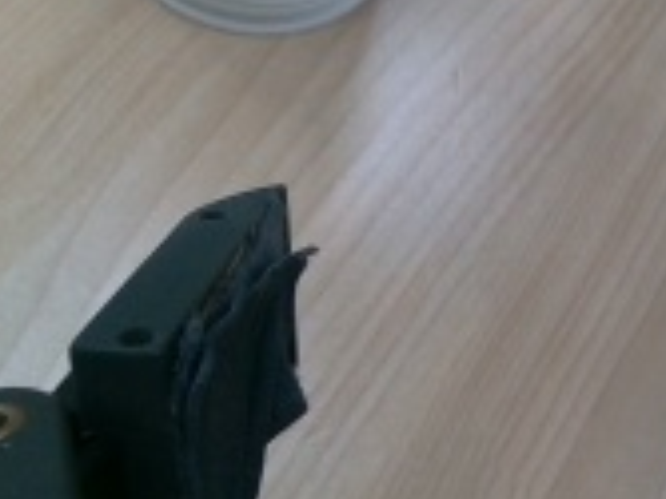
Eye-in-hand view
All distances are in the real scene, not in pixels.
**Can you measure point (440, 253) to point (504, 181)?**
0.026 m.

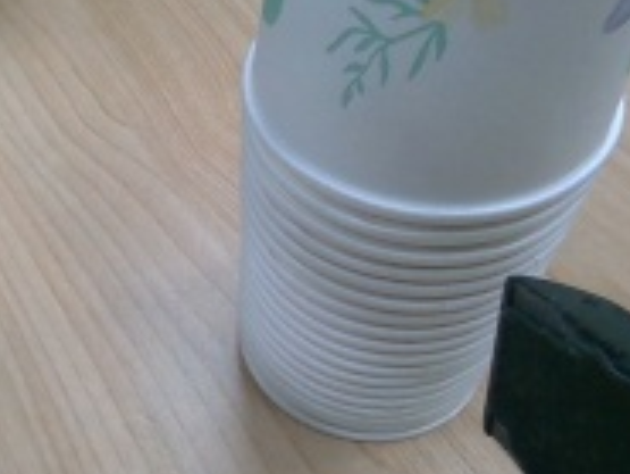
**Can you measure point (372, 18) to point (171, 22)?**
0.224 m.

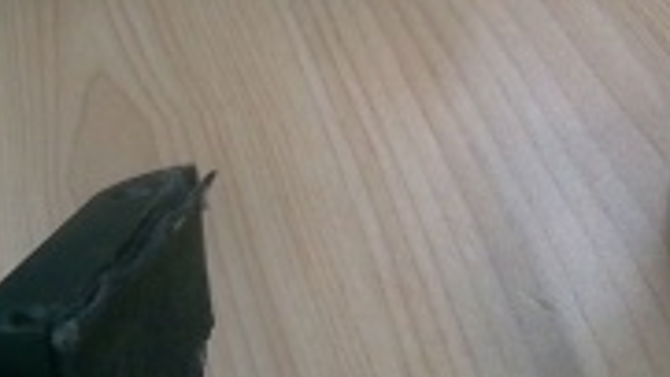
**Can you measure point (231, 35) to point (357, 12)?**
0.034 m.

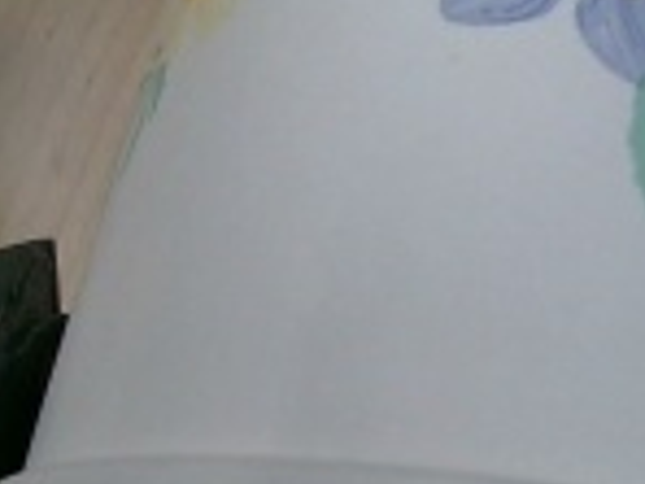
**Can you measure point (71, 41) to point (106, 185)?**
0.044 m.

